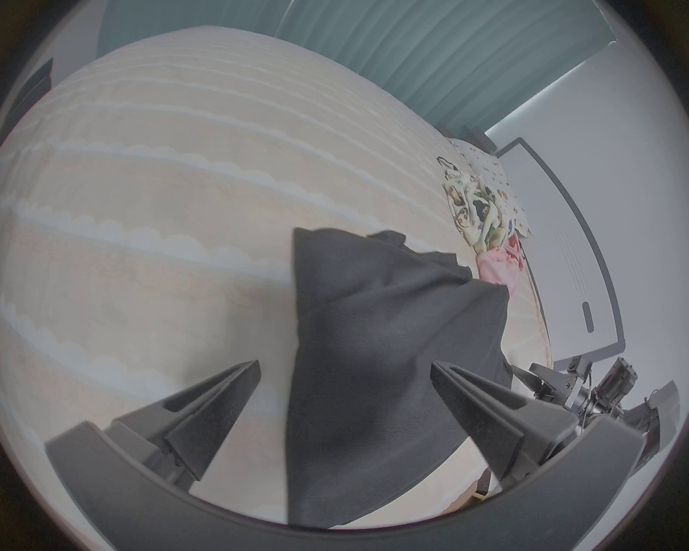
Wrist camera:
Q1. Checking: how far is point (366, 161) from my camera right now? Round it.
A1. 0.23 m

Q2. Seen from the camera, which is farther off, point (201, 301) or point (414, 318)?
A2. point (414, 318)

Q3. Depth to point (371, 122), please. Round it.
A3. 0.32 m

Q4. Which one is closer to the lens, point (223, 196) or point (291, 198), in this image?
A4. point (223, 196)

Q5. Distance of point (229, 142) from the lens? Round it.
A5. 0.13 m

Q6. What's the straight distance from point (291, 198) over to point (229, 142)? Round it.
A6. 0.08 m

